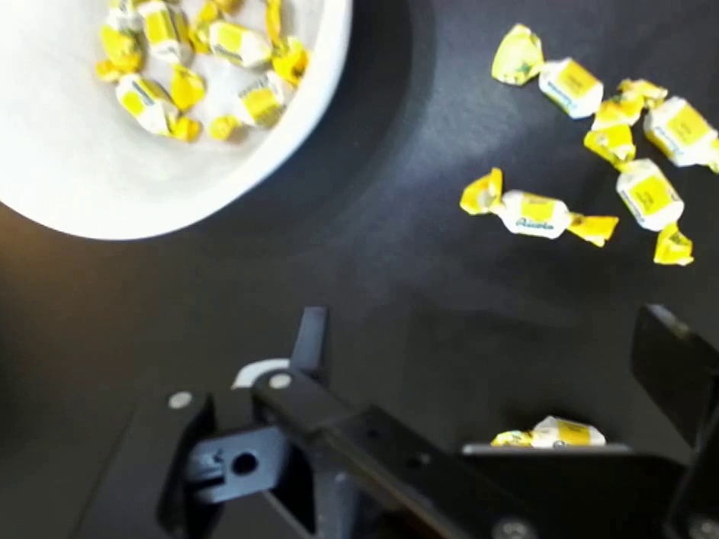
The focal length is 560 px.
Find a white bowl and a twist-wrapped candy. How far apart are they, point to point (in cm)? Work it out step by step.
White bowl: pixel (33, 126), depth ≈ 21.4 cm
Twist-wrapped candy: pixel (535, 216), depth ≈ 20.9 cm
Gap in the image plane ≈ 19.3 cm
Depth gap = 21.4 - 20.9 = 0.5 cm
Distance = sqrt(gap in the image plane^2 + depth gap^2) = sqrt(19.3^2 + 0.5^2) = 19.3 cm
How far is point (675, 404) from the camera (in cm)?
13.8
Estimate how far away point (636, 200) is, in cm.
20.2
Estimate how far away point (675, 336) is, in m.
0.137
